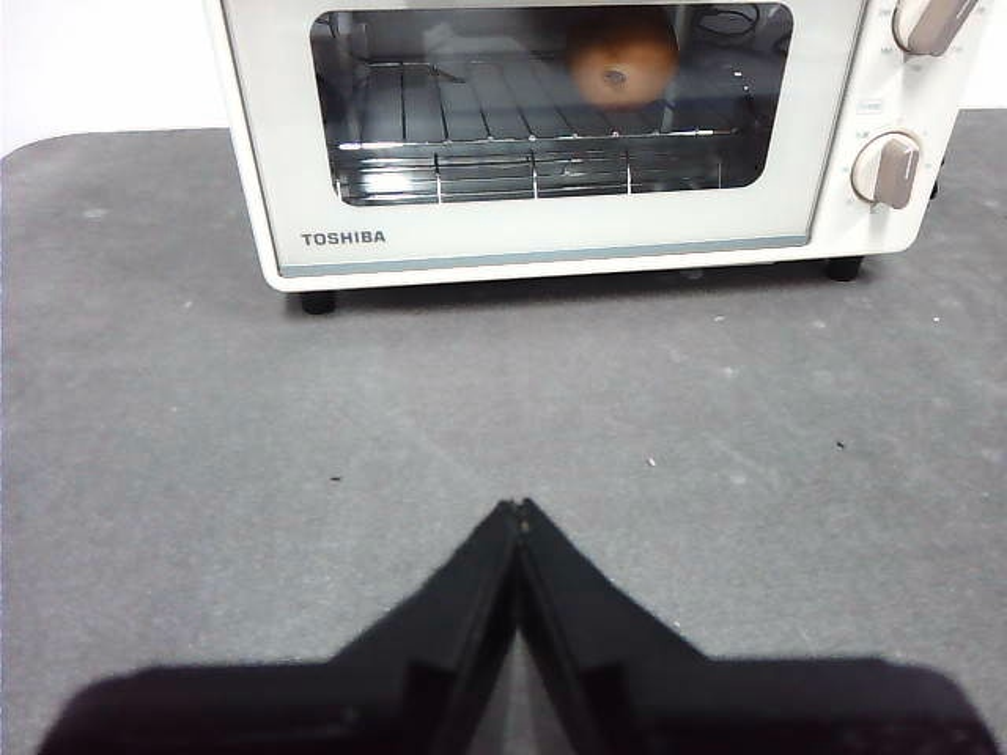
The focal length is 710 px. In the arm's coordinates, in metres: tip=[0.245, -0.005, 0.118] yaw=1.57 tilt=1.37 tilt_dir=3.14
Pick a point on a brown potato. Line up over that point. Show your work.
Brown potato: pixel (623, 63)
Going straight down, the gripper lands: below the image
Error right in the image: about 0.051 m
Error up in the image: about 0.279 m
Image right, in the arm's axes = (cos(yaw), sin(yaw)) = (cos(1.57), sin(1.57)) = (0.001, 1.000)
Image up, in the arm's axes = (-sin(yaw), cos(yaw)) = (-1.000, 0.001)
Move = error right * image right + error up * image up = 0.051 * (0.001, 1.000) + 0.279 * (-1.000, 0.001) = (-0.279, 0.051) m
Goal = tip + move = (0.245, -0.005) + (-0.279, 0.051) = (-0.034, 0.046) m
Length of the move = sqrt((-0.279)^2 + 0.051^2) = 0.284 m
Lined up already (within 0.02 m)? 0.284 >= 0.02, so no
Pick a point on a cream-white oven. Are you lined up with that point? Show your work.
Cream-white oven: pixel (614, 156)
Going straight down, the gripper lands: below the image
Error right in the image: about 0.050 m
Error up in the image: about 0.281 m
Image right, in the arm's axes = (cos(yaw), sin(yaw)) = (cos(1.57), sin(1.57)) = (0.001, 1.000)
Image up, in the arm's axes = (-sin(yaw), cos(yaw)) = (-1.000, 0.001)
Move = error right * image right + error up * image up = 0.050 * (0.001, 1.000) + 0.281 * (-1.000, 0.001) = (-0.281, 0.050) m
Goal = tip + move = (0.245, -0.005) + (-0.281, 0.050) = (-0.036, 0.045) m
Length of the move = sqrt((-0.281)^2 + 0.050^2) = 0.285 m
Lined up (within 0.02 m)? 0.285 >= 0.02, so no
